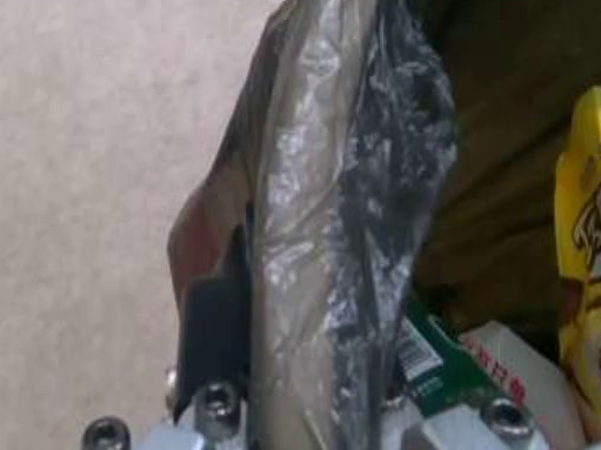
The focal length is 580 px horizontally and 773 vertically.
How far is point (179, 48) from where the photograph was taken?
2.097 feet

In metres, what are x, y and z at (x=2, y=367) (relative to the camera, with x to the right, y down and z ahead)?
(-0.255, 0.092, 0.459)

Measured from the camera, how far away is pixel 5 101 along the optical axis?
563 millimetres

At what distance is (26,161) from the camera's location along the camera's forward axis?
545 millimetres

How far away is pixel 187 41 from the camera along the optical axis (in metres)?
0.64

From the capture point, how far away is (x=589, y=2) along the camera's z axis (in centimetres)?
20.2

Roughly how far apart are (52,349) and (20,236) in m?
0.10

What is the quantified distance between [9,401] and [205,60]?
334mm

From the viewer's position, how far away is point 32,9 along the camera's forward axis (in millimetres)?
601

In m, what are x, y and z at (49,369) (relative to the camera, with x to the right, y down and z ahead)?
(-0.210, 0.092, 0.456)

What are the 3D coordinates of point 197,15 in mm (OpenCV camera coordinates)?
(-121, -182, 662)

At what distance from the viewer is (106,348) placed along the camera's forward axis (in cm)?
46.0

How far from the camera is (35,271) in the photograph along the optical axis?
0.51m

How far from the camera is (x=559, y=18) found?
205 millimetres
